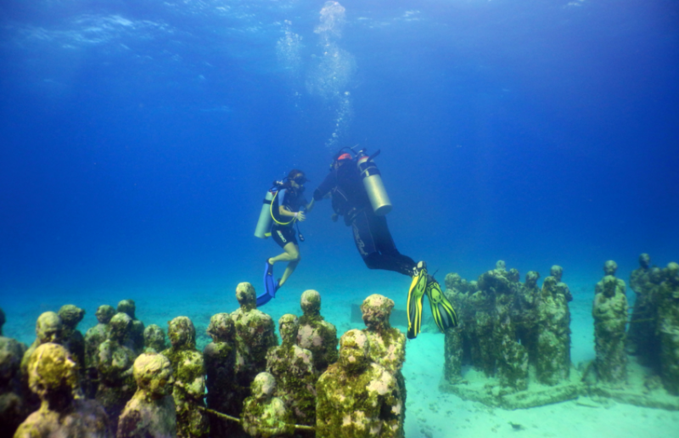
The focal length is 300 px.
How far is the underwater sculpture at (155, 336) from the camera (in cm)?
331.1
